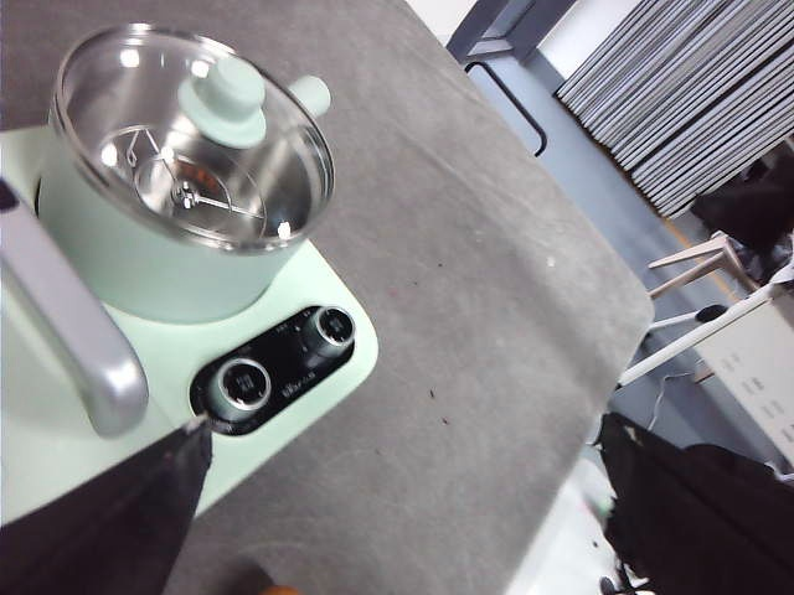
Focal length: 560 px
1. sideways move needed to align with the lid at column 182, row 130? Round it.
left 5 in
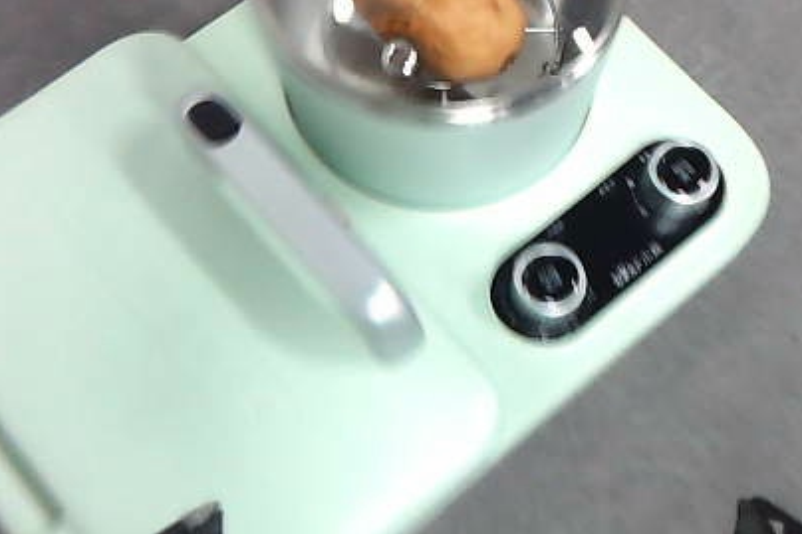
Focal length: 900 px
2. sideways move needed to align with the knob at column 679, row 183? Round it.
right 4 in
